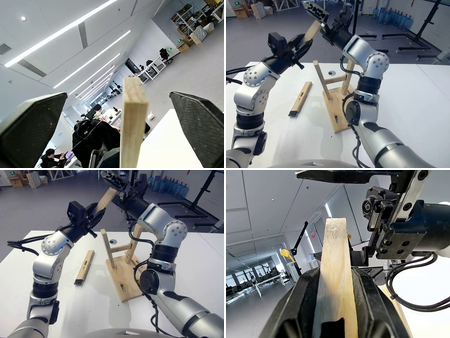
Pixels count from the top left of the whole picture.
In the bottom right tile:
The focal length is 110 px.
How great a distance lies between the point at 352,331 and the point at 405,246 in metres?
0.098

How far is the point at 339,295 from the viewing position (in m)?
0.075

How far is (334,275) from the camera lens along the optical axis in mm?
86

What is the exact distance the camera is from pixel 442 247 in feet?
0.414

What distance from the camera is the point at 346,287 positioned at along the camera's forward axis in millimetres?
79

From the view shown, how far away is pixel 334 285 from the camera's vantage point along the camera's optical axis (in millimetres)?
80

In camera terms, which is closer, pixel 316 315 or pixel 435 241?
pixel 316 315

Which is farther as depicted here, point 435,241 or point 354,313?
point 435,241

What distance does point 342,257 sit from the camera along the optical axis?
3.88 inches

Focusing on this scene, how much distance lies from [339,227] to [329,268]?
0.061 meters

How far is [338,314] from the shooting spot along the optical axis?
0.225 ft

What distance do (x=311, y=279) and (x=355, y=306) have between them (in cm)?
3.4

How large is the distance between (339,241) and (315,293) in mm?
62

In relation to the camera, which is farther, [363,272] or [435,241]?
[435,241]

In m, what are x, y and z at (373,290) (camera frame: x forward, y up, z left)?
(0.062, -0.017, -0.021)

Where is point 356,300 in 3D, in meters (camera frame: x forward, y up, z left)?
(0.071, -0.026, -0.012)

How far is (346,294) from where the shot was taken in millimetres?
75
